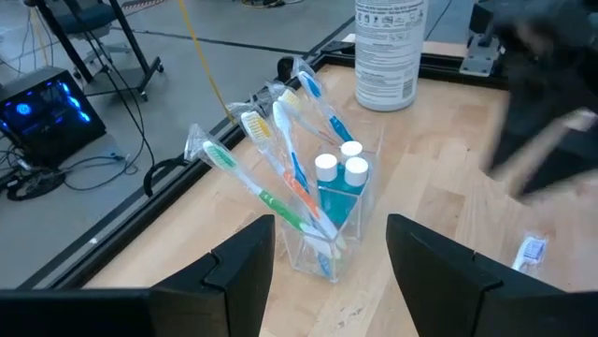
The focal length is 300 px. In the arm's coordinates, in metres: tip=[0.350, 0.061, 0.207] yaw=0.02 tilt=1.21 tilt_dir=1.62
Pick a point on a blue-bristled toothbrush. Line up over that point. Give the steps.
Blue-bristled toothbrush: pixel (310, 84)
Where the gripper would land: below the picture
Error right in the picture ~ -0.006 m
Error up in the picture ~ 0.218 m
Picture right, in the arm's axes = (cos(yaw), sin(yaw)) = (cos(0.02), sin(0.02)) = (1.000, 0.020)
Picture up, in the arm's axes = (-sin(yaw), cos(yaw)) = (-0.020, 1.000)
Move = error right * picture right + error up * picture up = -0.006 * (1.000, 0.020) + 0.218 * (-0.020, 1.000) = (-0.010, 0.218) m
Goal = tip + move = (0.350, 0.061) + (-0.010, 0.218) = (0.340, 0.279) m
Length of the move = sqrt((-0.010)**2 + 0.218**2) = 0.218 m
Lined up already (within 0.02 m)? 0.218 >= 0.02, so no
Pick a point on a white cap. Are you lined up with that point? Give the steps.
White cap: pixel (327, 162)
Where the gripper would land: below the picture
Error right in the picture ~ 0.006 m
Error up in the picture ~ 0.167 m
Picture right, in the arm's axes = (cos(yaw), sin(yaw)) = (cos(0.02), sin(0.02)) = (1.000, 0.020)
Picture up, in the arm's axes = (-sin(yaw), cos(yaw)) = (-0.020, 1.000)
Move = error right * picture right + error up * picture up = 0.006 * (1.000, 0.020) + 0.167 * (-0.020, 1.000) = (0.003, 0.167) m
Goal = tip + move = (0.350, 0.061) + (0.003, 0.167) = (0.353, 0.228) m
Length of the move = sqrt(0.003**2 + 0.167**2) = 0.167 m
Lined up (within 0.02 m)? 0.167 >= 0.02, so no
